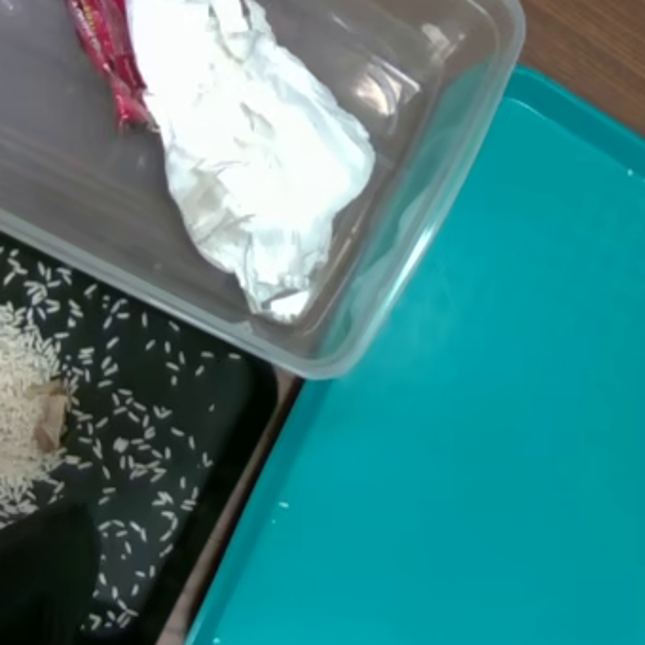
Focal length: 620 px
(1) Project the fingertip-to-black tray at (222, 399) vector onto the approach axis: how long is it?
Solution: Still 21.0cm.
(2) tool tip to the red wrapper, distance please
Solution: 26.6cm.
(3) Say whether the arm needs to shift left or right to align with the teal tray at (492, 475).
Solution: Confirmed: right.
(4) What's the horizontal offset of the black tray at (222, 399) from the tool tip in this view?
Solution: Close to 9.4cm left.
